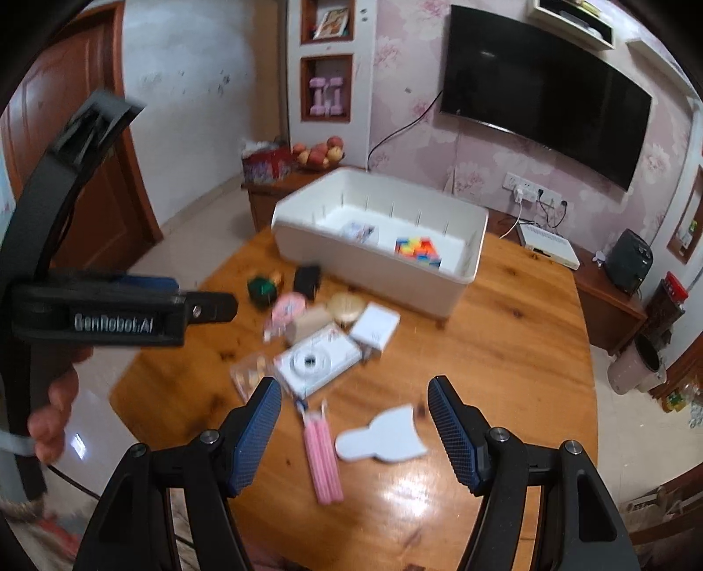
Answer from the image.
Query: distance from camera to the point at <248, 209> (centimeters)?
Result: ~184.5cm
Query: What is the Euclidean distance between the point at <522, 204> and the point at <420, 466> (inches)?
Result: ~54.9in
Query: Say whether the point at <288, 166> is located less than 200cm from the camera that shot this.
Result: yes
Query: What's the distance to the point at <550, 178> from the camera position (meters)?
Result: ~0.974m
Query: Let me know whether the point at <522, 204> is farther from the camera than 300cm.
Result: no
